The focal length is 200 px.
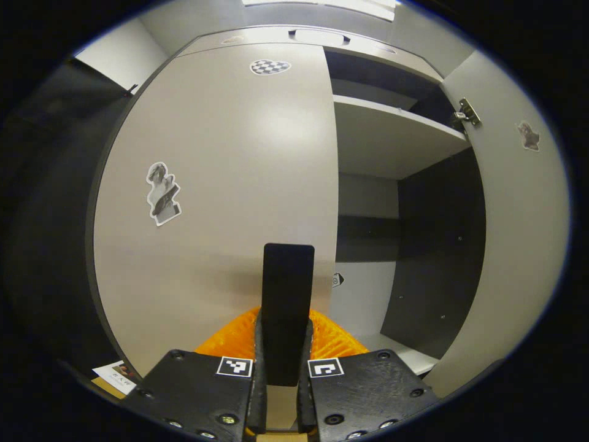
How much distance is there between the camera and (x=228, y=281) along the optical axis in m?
0.139

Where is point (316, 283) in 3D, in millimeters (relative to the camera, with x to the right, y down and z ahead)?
(17, 54, 142)

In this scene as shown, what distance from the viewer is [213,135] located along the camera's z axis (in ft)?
0.491

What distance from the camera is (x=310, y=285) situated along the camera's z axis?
0.110 metres

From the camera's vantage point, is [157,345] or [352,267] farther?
[352,267]

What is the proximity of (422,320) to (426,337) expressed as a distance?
46 mm

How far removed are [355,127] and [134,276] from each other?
327 millimetres

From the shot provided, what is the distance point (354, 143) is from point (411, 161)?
13.8 centimetres

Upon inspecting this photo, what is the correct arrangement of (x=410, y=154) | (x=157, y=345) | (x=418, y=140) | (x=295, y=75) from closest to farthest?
(x=157, y=345) < (x=295, y=75) < (x=418, y=140) < (x=410, y=154)

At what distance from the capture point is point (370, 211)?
45.0 cm

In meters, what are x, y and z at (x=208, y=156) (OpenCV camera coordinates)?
(-0.073, -0.063, 0.148)

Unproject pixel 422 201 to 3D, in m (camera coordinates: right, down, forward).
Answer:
(0.276, -0.048, 0.357)

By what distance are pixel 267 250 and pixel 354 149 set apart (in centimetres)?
28.0

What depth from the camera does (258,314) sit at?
0.116 metres

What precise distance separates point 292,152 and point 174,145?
112mm

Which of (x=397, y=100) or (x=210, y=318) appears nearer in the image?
(x=210, y=318)

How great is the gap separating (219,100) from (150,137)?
0.085 metres

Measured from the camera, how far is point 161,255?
0.137 meters

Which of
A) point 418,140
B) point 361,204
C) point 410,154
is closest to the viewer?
point 418,140

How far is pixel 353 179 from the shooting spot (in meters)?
0.448

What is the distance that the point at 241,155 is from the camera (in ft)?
0.490

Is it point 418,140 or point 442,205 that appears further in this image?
point 442,205

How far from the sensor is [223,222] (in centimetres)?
14.3
